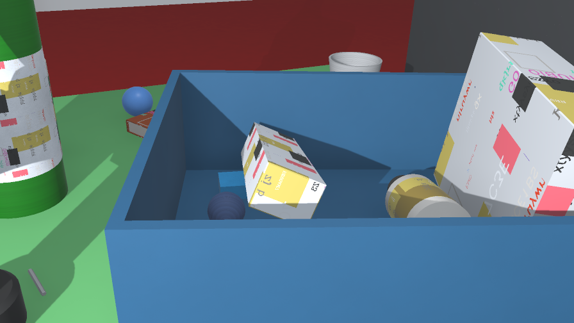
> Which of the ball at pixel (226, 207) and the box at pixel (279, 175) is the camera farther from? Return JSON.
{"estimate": "ball"}
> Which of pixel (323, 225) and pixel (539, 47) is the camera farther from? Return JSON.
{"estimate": "pixel (539, 47)"}
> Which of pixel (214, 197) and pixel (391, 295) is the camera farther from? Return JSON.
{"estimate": "pixel (214, 197)"}
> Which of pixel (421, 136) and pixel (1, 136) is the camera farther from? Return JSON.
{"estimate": "pixel (421, 136)"}
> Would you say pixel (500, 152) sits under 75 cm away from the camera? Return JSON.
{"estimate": true}
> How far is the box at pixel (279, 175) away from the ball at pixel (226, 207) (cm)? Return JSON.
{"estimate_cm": 11.2}
